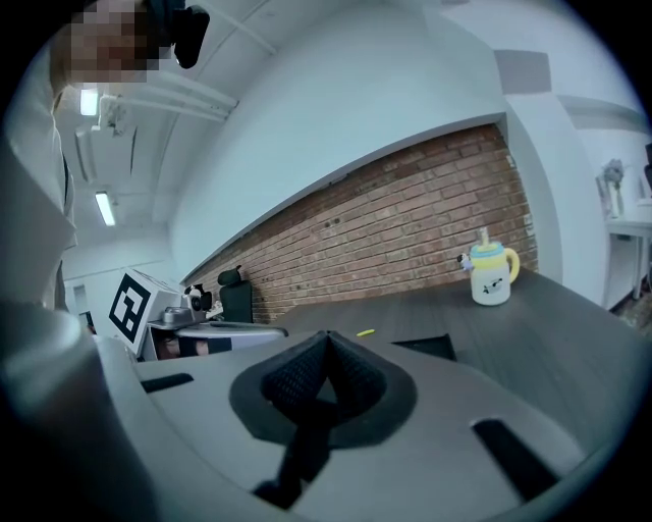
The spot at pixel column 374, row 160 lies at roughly 73.3 centimeters from the camera.
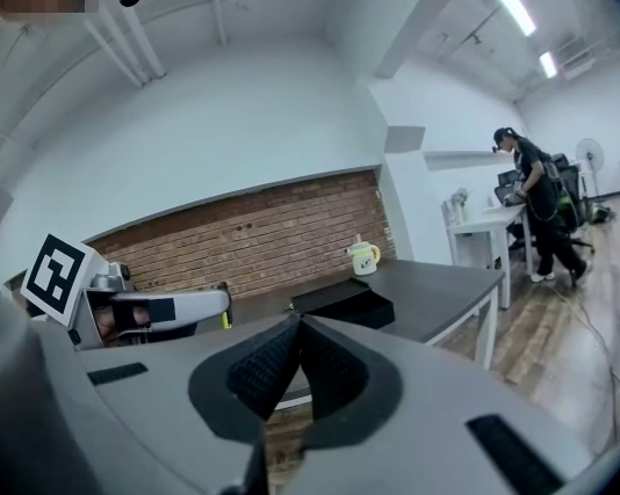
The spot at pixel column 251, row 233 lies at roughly 114.5 centimeters from the camera.
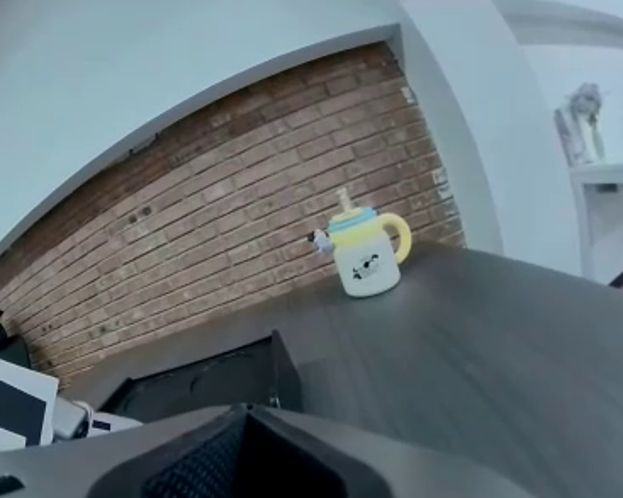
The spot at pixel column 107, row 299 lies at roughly 81.8 centimeters from the camera.
